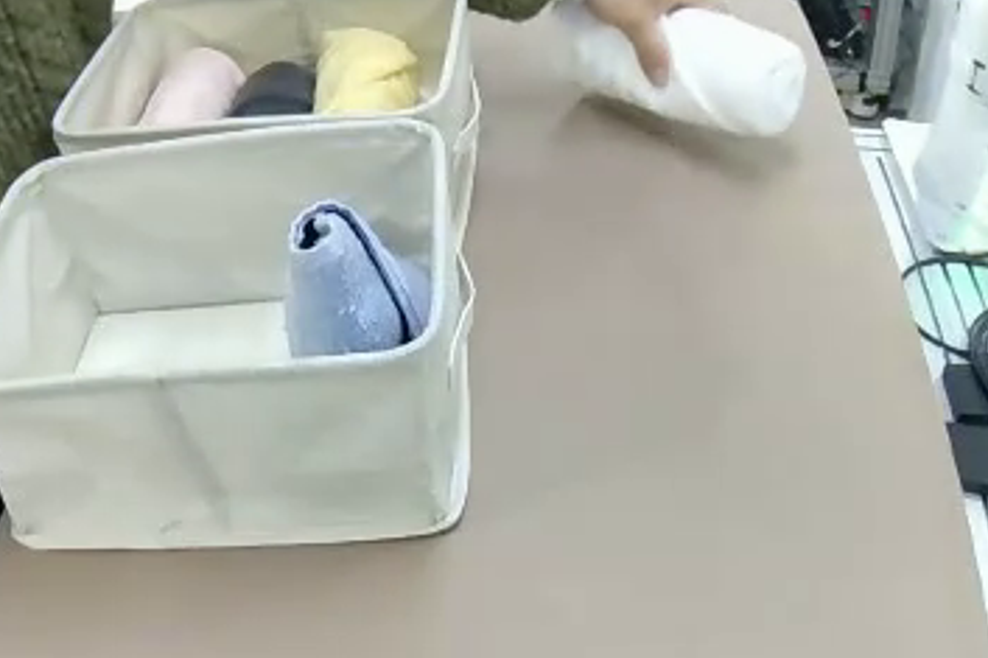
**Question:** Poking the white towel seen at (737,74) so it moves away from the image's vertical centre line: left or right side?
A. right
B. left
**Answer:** B. left

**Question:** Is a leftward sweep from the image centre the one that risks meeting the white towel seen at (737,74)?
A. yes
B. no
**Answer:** B. no

